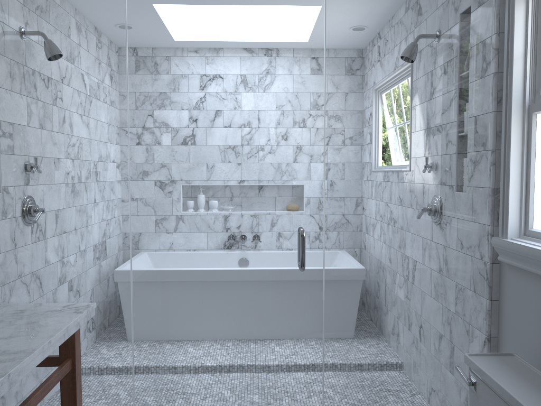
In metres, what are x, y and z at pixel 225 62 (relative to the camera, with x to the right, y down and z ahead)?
(-0.65, -2.05, 6.86)

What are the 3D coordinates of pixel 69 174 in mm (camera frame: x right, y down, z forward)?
(-2282, -321, 5319)

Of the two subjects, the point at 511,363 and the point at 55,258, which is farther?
the point at 55,258

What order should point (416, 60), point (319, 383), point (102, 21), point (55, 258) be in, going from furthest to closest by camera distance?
point (102, 21) → point (416, 60) → point (55, 258) → point (319, 383)

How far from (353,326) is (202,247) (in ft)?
6.83

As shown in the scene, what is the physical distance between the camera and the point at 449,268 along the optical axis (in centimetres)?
462

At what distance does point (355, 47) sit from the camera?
23.2 ft

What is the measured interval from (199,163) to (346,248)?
7.42 ft

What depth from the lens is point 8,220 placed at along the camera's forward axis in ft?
15.0

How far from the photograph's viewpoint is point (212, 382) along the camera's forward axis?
14.0ft

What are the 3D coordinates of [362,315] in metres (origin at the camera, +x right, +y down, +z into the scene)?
(1.12, 1.38, 5.74)

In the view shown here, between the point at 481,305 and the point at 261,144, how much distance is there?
11.3 ft

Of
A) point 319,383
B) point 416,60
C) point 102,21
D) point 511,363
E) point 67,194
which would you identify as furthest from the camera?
point 102,21

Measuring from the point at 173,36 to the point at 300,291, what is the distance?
409 cm

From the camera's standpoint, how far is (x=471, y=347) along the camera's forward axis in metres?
4.25

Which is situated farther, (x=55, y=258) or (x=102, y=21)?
(x=102, y=21)

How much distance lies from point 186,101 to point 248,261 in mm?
2502

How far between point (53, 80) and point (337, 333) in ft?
14.5

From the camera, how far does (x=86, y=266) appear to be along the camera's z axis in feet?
16.9

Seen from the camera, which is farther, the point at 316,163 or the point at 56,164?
the point at 316,163

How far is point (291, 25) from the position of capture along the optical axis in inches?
273

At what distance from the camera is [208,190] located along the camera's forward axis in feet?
20.6

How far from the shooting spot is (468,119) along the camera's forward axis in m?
5.16
